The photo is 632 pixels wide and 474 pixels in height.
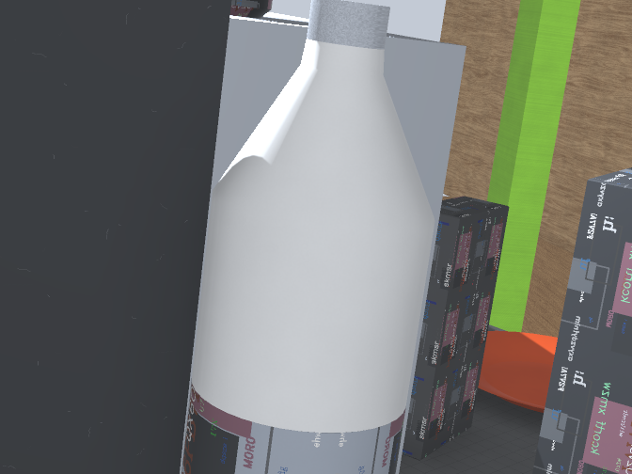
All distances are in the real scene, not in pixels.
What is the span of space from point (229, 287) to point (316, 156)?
0.193 feet

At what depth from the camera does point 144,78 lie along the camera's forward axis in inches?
15.82

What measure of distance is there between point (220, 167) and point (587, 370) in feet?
0.74

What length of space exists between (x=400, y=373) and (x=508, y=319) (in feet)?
7.13

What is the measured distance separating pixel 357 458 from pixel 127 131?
152 mm

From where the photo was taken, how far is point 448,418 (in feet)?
2.57

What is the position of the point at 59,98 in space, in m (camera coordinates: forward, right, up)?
(0.399, -0.095, 0.052)

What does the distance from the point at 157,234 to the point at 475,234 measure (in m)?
0.38

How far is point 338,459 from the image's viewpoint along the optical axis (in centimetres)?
40.1

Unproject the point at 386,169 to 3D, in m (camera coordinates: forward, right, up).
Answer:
(0.392, 0.026, 0.025)

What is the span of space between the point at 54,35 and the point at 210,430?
15.9 cm

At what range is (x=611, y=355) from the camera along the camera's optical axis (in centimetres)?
56.7

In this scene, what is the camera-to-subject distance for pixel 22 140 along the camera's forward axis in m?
0.40

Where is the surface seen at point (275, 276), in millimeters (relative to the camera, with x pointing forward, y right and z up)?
(385, -15, -14)

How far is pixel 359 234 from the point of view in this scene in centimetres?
38.1

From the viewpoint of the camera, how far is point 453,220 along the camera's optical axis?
2.367 feet

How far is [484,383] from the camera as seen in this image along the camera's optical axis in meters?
0.92

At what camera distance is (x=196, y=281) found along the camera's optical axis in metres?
0.42
